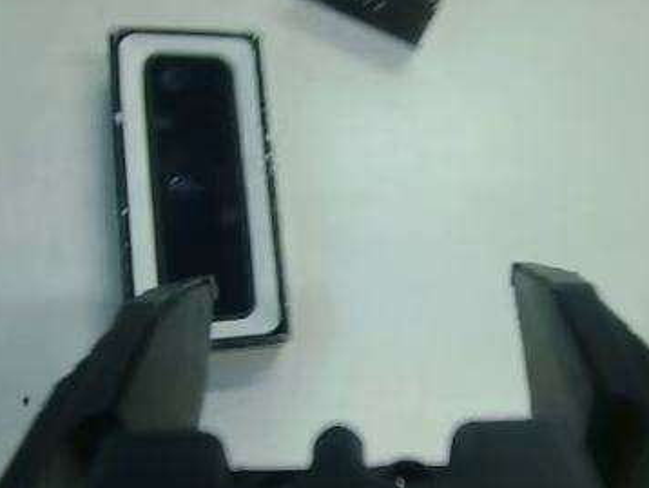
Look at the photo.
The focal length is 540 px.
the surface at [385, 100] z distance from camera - 223 millimetres
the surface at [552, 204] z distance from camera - 225 millimetres
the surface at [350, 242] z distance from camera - 204 millimetres
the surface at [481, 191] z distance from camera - 220 millimetres
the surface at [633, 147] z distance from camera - 241 millimetres
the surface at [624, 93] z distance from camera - 248 millimetres
